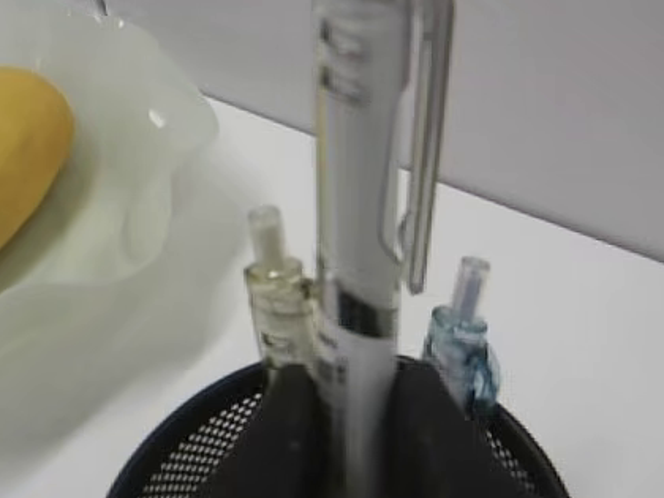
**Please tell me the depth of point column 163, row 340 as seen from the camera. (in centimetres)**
about 26.0 cm

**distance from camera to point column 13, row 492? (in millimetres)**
about 226 mm

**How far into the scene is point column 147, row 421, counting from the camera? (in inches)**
about 9.5 in

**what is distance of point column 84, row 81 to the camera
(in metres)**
about 0.347 m

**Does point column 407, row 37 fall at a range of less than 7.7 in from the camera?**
yes

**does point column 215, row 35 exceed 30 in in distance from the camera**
no

